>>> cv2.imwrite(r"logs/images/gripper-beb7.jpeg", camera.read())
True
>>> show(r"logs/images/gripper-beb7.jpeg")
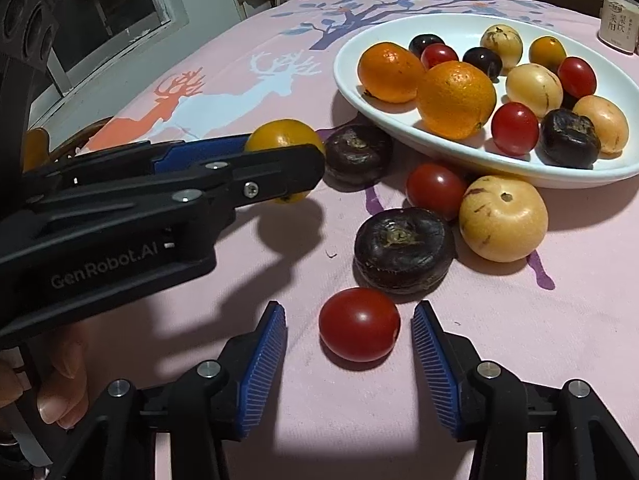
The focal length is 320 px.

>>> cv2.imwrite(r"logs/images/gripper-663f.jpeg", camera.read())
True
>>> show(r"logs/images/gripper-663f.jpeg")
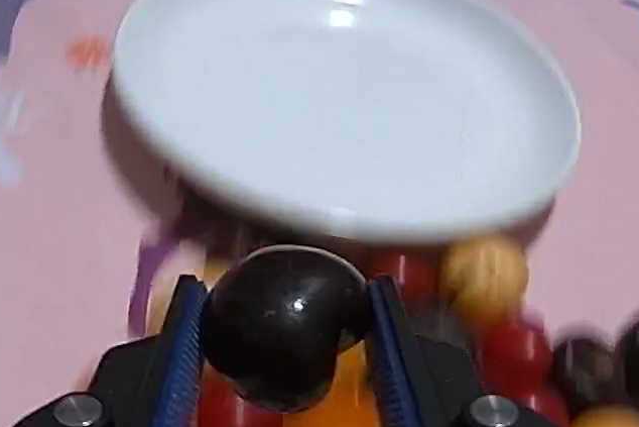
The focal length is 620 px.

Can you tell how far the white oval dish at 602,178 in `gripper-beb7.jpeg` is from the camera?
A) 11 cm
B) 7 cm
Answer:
A
